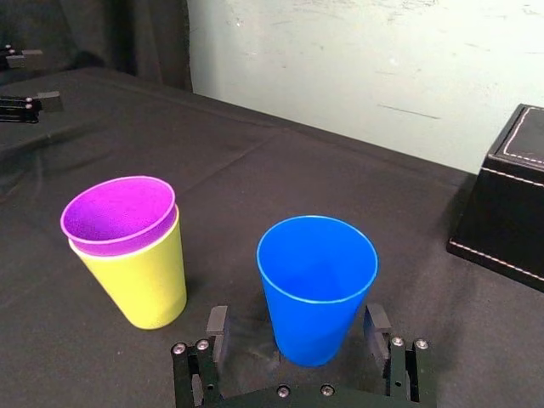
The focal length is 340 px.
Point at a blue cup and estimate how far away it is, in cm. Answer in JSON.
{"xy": [318, 263], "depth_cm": 22.2}
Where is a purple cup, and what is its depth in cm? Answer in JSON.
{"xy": [120, 216], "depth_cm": 22.6}
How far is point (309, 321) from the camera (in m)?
0.17
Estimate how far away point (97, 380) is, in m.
0.21
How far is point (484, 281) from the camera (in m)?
0.27
